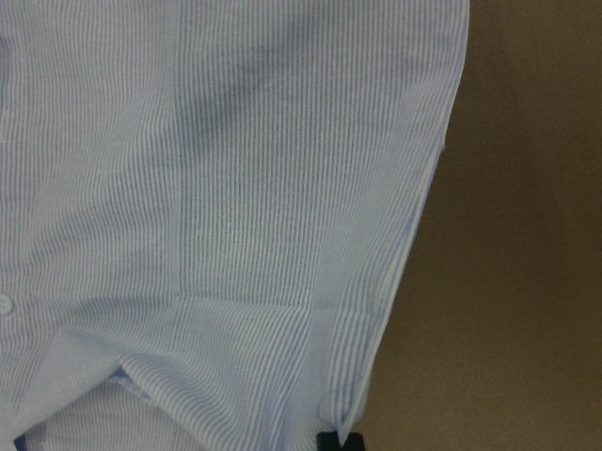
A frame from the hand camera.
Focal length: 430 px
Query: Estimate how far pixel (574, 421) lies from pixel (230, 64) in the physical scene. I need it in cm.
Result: 25.6 cm
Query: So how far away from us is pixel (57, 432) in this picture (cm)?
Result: 24.8 cm
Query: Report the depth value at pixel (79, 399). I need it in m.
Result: 0.239 m
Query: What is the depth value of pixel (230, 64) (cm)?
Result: 21.6 cm
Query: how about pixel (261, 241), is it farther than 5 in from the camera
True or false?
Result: true
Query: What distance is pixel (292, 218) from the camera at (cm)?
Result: 23.0 cm
